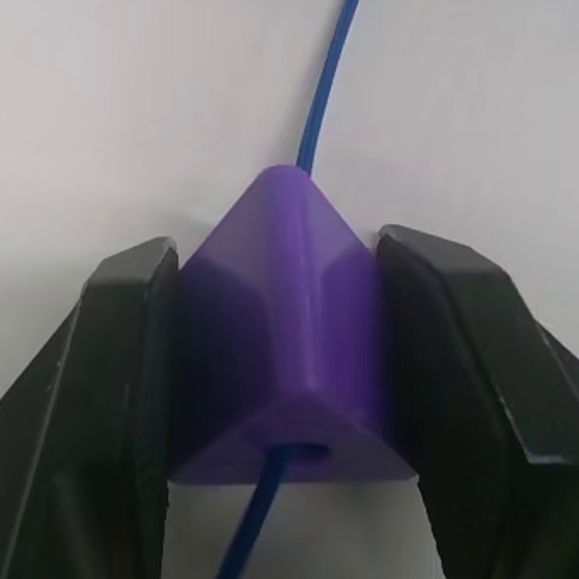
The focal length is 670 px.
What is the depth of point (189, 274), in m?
0.092
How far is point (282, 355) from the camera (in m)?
0.069
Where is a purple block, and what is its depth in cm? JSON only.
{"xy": [286, 337], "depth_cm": 7.0}
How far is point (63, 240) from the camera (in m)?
0.112
